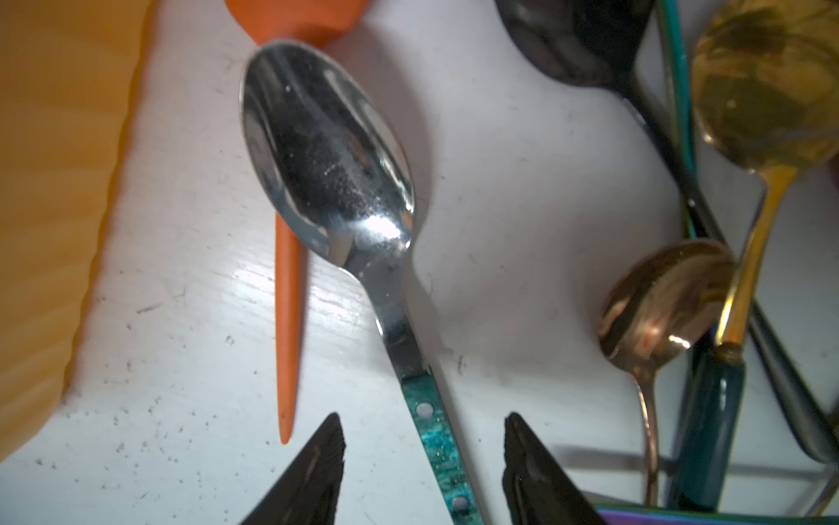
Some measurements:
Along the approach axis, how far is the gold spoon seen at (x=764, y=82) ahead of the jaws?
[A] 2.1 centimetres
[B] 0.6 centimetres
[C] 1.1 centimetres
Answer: [A] 2.1 centimetres
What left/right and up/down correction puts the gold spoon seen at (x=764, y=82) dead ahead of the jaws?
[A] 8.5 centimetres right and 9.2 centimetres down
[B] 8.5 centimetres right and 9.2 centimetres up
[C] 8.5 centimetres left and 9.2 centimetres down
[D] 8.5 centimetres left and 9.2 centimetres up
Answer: [B] 8.5 centimetres right and 9.2 centimetres up
